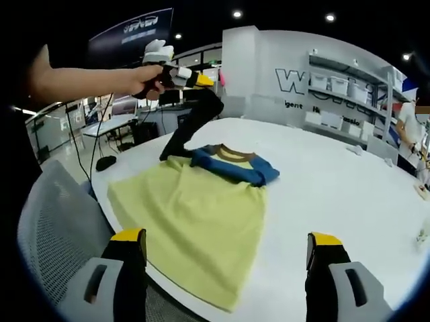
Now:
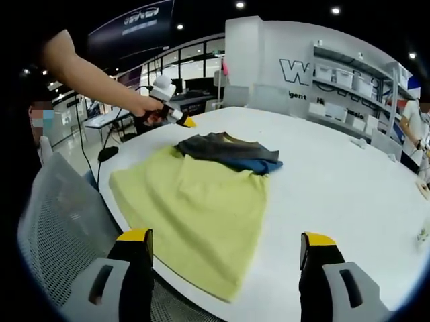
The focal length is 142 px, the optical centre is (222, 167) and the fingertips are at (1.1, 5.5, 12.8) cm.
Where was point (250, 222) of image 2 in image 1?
[249, 233]
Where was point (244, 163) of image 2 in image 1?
[242, 175]
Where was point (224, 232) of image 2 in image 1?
[223, 244]
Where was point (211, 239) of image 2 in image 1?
[210, 250]
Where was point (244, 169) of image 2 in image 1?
[241, 181]
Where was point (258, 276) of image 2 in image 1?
[257, 285]
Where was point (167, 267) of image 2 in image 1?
[166, 277]
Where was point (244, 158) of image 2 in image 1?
[241, 170]
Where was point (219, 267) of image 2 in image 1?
[218, 278]
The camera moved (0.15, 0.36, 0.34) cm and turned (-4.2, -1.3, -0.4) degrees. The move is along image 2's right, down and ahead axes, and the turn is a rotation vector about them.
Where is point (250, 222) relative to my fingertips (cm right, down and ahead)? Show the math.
Match in image 1: (249, 233)
Lens distortion: small
With the camera's turn undone = (249, 233) rotated by (4.2, 1.3, 0.4) degrees = (251, 221)
Disparity in x = 251 - 250 = 1 px, too small to triangulate
Depth ≈ 21.6 cm
Right of the camera ≈ 4.6 cm
Down from the camera ≈ 8.9 cm
Offset = (right, down, depth) - fingertips = (4.6, 8.9, 21.6) - (1.1, 5.5, 12.8) = (3.5, 3.4, 8.8) cm
Is that point where the fingertips would close? no
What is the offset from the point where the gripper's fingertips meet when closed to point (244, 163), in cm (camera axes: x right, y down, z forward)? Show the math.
Match in image 1: (242, 175)
Lens distortion: small
With the camera's turn undone = (242, 175) rotated by (4.2, 1.3, 0.4) degrees = (245, 165)
Disparity in y = 165 - 163 = 2 px, too small to triangulate
Depth ≈ 32.9 cm
Right of the camera = (x - centre x) × depth / focal length = (244 - 222) × 32.9 / 142 = 5.1 cm
Down from the camera = (y - centre y) × depth / focal length = (163 - 167) × 32.9 / 142 = -0.9 cm
Offset = (right, down, depth) - fingertips = (5.1, -0.9, 32.9) - (1.1, 5.5, 12.8) = (4.0, -6.4, 20.1) cm
Is that point where the fingertips would close? no
